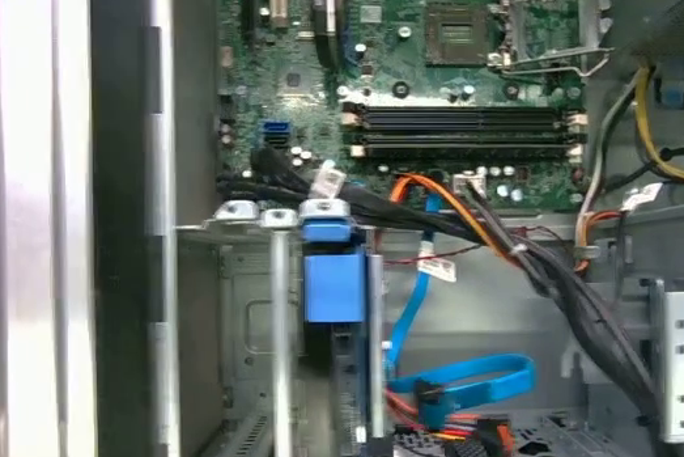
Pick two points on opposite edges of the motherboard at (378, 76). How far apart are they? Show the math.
True size: about 24.4 cm
Edges: (220, 76), (587, 76)
Size in the image = 587 - 220 = 367 px
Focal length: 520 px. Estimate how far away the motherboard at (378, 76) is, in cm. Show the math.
Distance from the camera = focal length * true size / size in the image = 520 * 24.4 / 367 = 34.6 cm
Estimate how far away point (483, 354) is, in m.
0.37
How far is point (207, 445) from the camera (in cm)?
28.9
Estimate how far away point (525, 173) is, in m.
0.35
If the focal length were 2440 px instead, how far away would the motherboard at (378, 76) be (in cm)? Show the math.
Distance from the camera = focal length * true size / size in the image = 2440 * 24.4 / 367 = 162.2 cm
